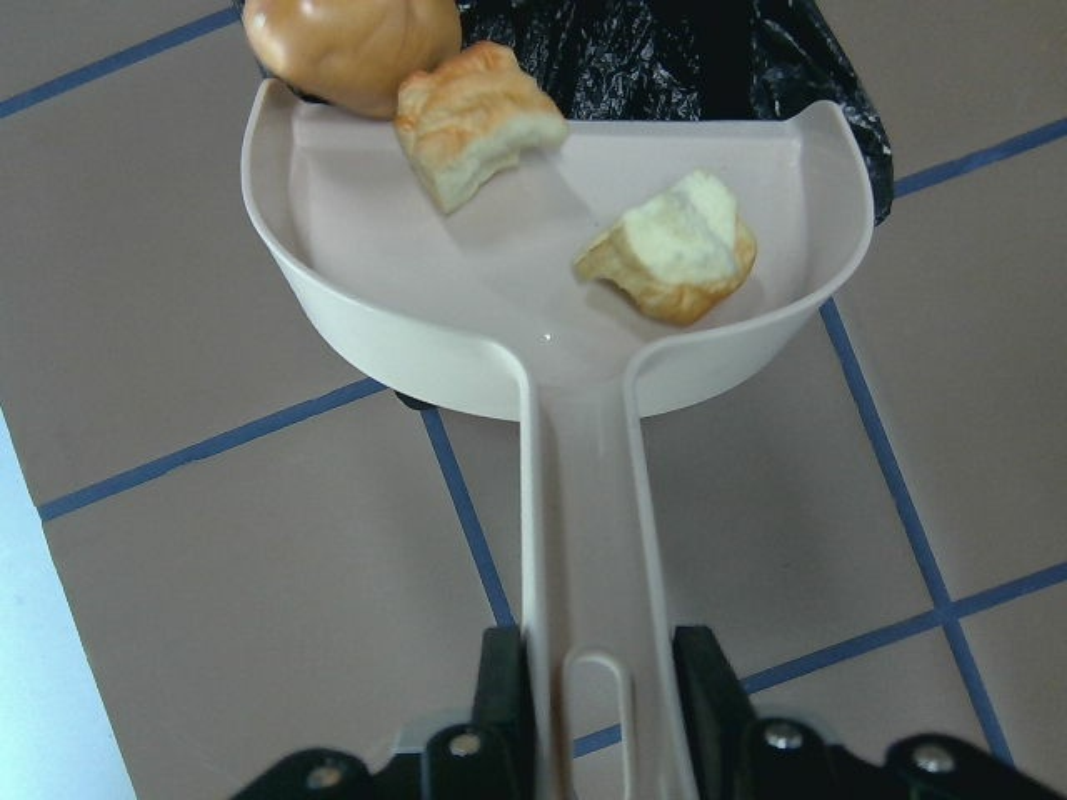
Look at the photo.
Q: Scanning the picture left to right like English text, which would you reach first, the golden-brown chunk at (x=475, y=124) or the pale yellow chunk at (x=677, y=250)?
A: the golden-brown chunk
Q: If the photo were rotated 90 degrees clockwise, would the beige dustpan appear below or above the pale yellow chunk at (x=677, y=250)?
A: above
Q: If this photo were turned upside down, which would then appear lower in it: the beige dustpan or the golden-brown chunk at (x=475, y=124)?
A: the golden-brown chunk
